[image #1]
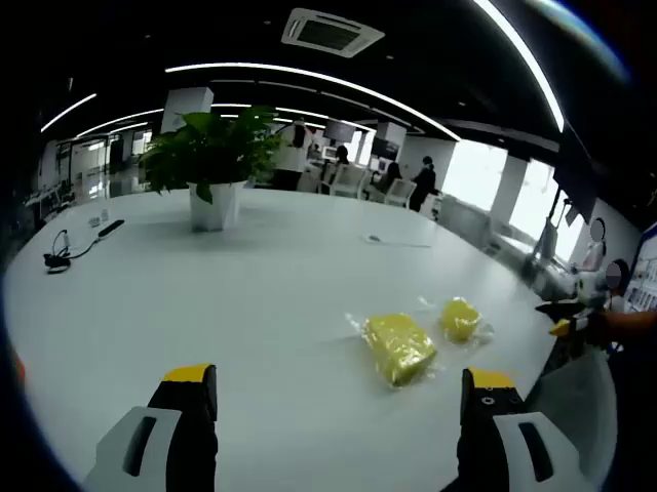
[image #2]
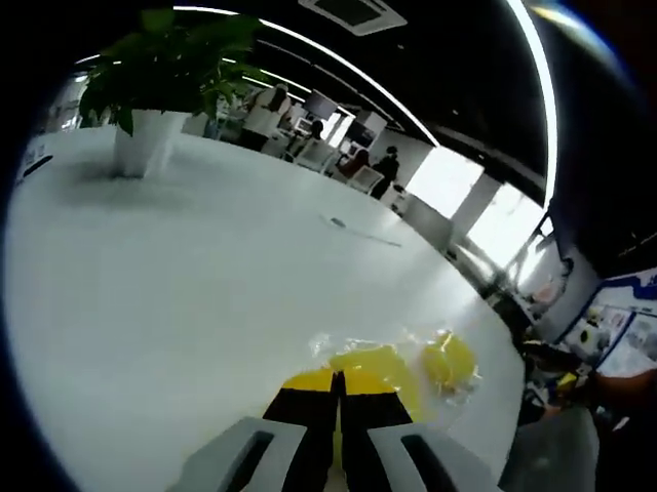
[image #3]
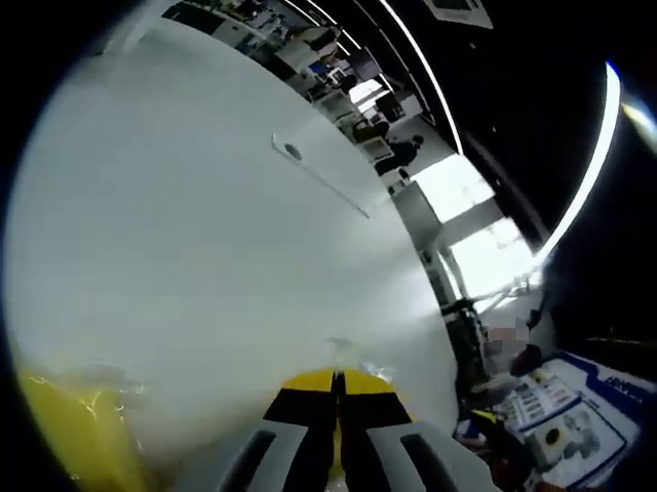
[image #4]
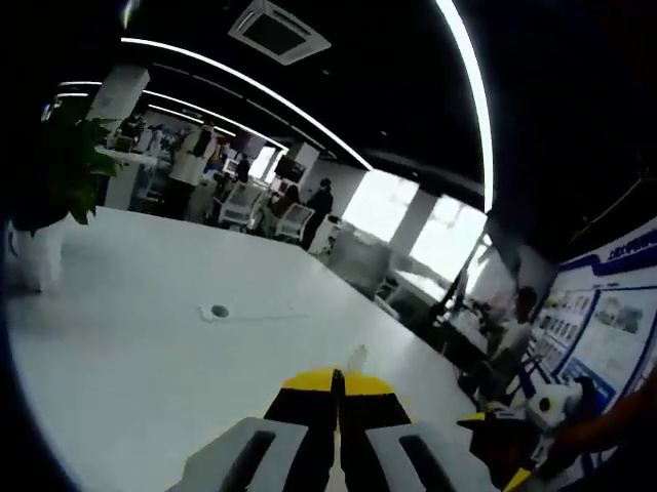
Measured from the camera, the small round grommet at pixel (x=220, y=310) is 41.8 centimetres away.
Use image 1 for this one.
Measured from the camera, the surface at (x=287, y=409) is 18.3 centimetres away.
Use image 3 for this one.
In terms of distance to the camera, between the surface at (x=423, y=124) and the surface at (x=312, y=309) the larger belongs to the surface at (x=423, y=124).
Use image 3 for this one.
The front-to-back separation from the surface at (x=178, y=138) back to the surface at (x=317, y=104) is 175.9 centimetres.
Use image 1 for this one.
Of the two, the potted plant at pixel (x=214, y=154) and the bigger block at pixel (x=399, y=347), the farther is the potted plant.
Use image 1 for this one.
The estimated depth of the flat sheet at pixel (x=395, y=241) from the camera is 71.0 centimetres.
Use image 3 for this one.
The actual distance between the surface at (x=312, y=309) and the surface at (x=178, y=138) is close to 22.6 centimetres.
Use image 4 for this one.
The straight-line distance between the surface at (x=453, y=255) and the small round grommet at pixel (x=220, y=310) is 464.9 centimetres.
